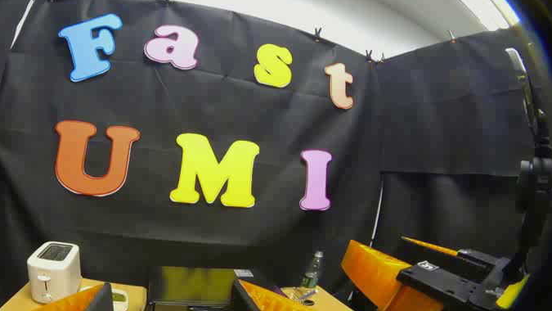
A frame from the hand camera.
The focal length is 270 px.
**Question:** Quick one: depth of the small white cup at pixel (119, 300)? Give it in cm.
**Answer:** 52.3 cm

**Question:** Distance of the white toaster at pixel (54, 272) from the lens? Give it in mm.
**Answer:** 387 mm

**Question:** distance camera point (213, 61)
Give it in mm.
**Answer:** 970 mm

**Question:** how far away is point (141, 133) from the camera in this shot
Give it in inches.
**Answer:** 32.2 in

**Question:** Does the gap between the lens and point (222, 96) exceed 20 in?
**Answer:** yes

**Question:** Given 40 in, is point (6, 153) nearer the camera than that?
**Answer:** yes

